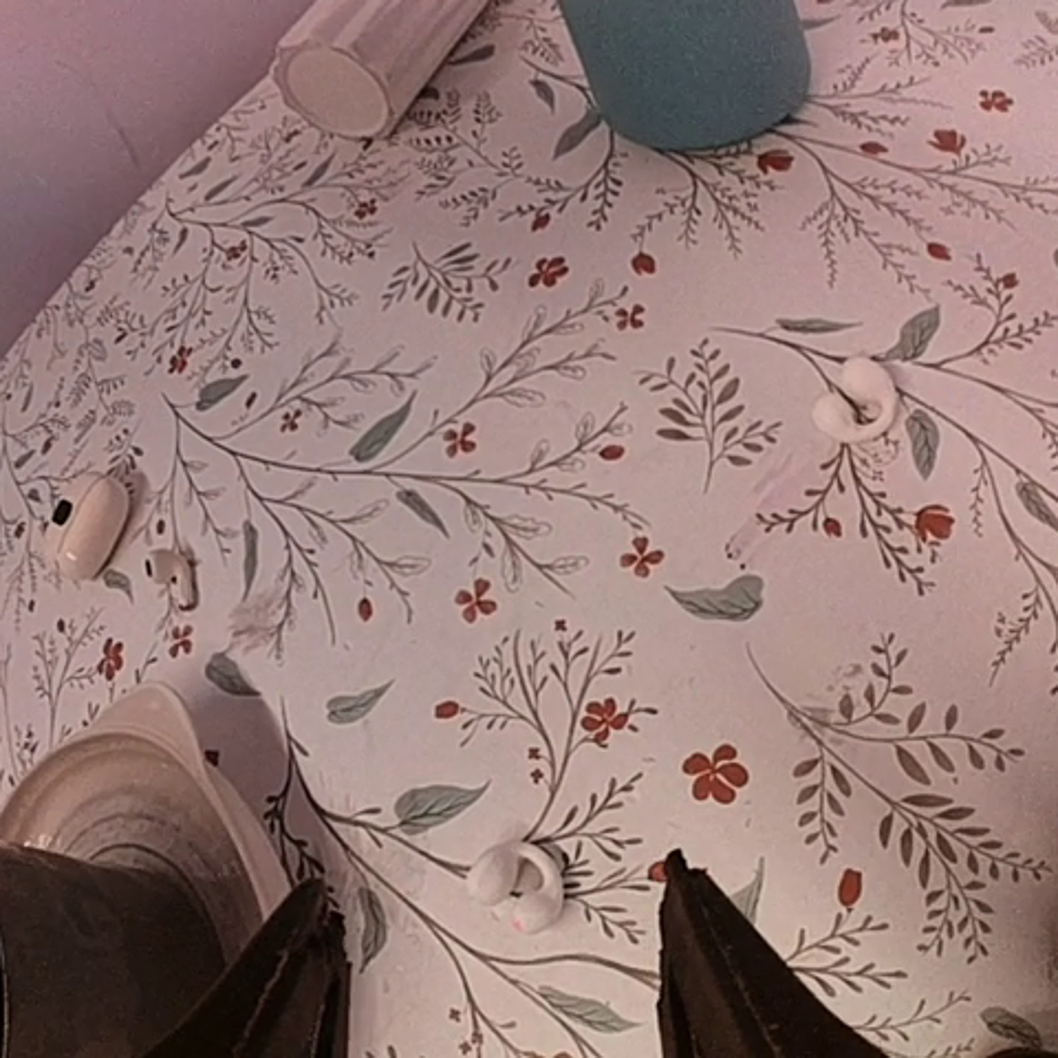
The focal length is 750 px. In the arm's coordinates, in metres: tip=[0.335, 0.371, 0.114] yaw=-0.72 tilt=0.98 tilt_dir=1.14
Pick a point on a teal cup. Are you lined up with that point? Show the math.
Teal cup: pixel (691, 76)
Spot straight below the gripper: (659, 891)
Error right in the picture ~ 0.061 m
Error up in the picture ~ 0.265 m
Picture right, in the arm's axes = (cos(yaw), sin(yaw)) = (cos(-0.72), sin(-0.72)) = (0.752, -0.659)
Picture up, in the arm's axes = (-sin(yaw), cos(yaw)) = (0.659, 0.752)
Move = error right * picture right + error up * picture up = 0.061 * (0.752, -0.659) + 0.265 * (0.659, 0.752) = (0.221, 0.159) m
New position = tip + move = (0.335, 0.371) + (0.221, 0.159) = (0.556, 0.530) m
Distance to move = sqrt(0.221**2 + 0.159**2) = 0.272 m
Lined up (within 0.02 m)? 0.272 >= 0.02, so no
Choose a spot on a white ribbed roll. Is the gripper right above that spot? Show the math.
White ribbed roll: pixel (358, 60)
Spot straight below the gripper: (659, 891)
Error right in the picture ~ -0.086 m
Error up in the picture ~ 0.366 m
Picture right, in the arm's axes = (cos(yaw), sin(yaw)) = (cos(-0.72), sin(-0.72)) = (0.752, -0.659)
Picture up, in the arm's axes = (-sin(yaw), cos(yaw)) = (0.659, 0.752)
Move = error right * picture right + error up * picture up = -0.086 * (0.752, -0.659) + 0.366 * (0.659, 0.752) = (0.177, 0.332) m
New position = tip + move = (0.335, 0.371) + (0.177, 0.332) = (0.512, 0.703) m
Distance to move = sqrt(0.177**2 + 0.332**2) = 0.376 m
Lined up (within 0.02 m)? 0.376 >= 0.02, so no
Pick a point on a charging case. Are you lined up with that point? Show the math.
Charging case: pixel (93, 508)
Spot straight below the gripper: (659, 891)
Error right in the picture ~ -0.236 m
Error up in the picture ~ 0.161 m
Picture right, in the arm's axes = (cos(yaw), sin(yaw)) = (cos(-0.72), sin(-0.72)) = (0.752, -0.659)
Picture up, in the arm's axes = (-sin(yaw), cos(yaw)) = (0.659, 0.752)
Move = error right * picture right + error up * picture up = -0.236 * (0.752, -0.659) + 0.161 * (0.659, 0.752) = (-0.071, 0.277) m
New position = tip + move = (0.335, 0.371) + (-0.071, 0.277) = (0.264, 0.648) m
Distance to move = sqrt((-0.071)**2 + 0.277**2) = 0.286 m
Lined up (within 0.02 m)? 0.286 >= 0.02, so no
